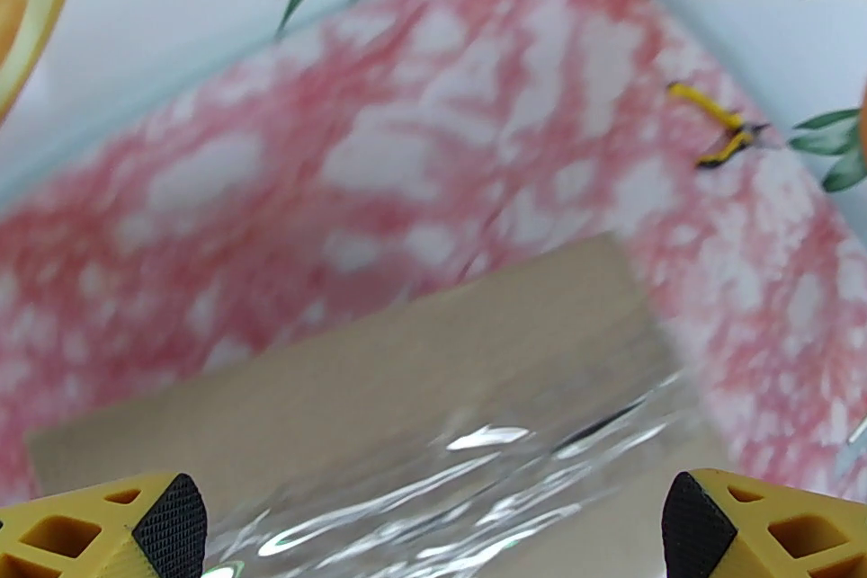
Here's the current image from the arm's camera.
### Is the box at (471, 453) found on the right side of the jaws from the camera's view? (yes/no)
yes

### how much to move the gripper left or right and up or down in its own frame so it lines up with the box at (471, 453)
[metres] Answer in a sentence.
In the gripper frame, pointing the fingers straight at the box at (471, 453) calls for a shift of 0.021 metres right and 0.070 metres down.

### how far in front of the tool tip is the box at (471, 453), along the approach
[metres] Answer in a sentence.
Counting only the direction the gripper points, the box at (471, 453) is ahead of the jaw tips by 0.067 metres.

